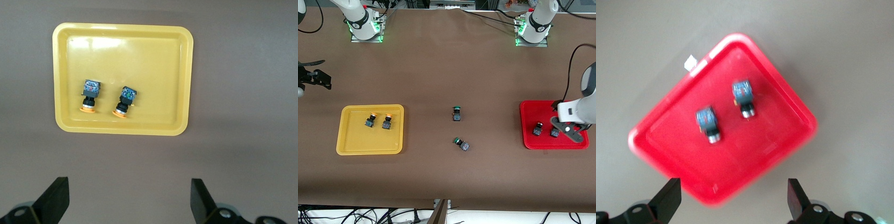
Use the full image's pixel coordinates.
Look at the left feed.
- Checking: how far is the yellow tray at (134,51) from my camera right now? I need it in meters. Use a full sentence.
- The z-distance from the camera to the yellow tray at (134,51) is 0.517 meters.
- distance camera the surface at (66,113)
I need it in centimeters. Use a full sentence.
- Looking through the camera, the surface at (66,113) is about 54.2 centimeters away.
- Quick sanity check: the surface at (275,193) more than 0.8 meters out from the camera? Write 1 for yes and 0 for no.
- 0
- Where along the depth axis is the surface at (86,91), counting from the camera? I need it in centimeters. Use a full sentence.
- In this image, the depth of the surface at (86,91) is roughly 50.3 centimeters.
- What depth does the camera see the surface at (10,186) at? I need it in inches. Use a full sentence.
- Relative to the camera, the surface at (10,186) sits at a depth of 23.1 inches.
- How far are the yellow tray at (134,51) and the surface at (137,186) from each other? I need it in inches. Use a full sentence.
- In the real scene, the yellow tray at (134,51) and the surface at (137,186) are separated by 14.3 inches, point to point.
